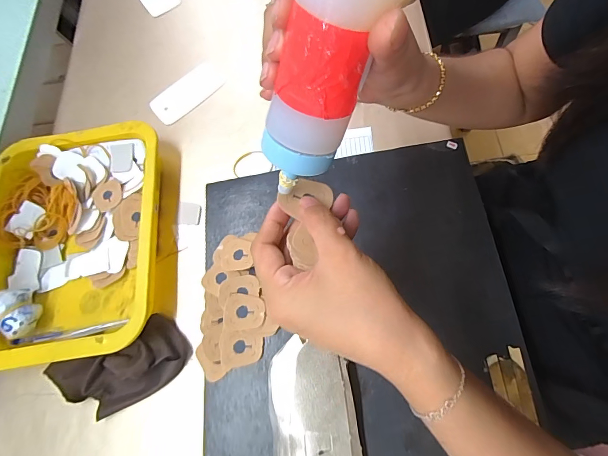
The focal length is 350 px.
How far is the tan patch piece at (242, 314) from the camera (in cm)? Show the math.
Edge pixels: (223, 311), (265, 311)
Actual span: about 4.1 cm
Span in pixels = 265 - 223 = 42 px
Distance = focal length * actual span / span in pixels = 350 * 4.1 / 42 = 34.2 cm
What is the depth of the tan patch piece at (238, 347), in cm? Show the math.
Edge pixels: (218, 346), (263, 346)
Actual span: about 4.3 cm
Span in pixels = 263 - 218 = 45 px
Distance = focal length * actual span / span in pixels = 350 * 4.3 / 45 = 33.4 cm
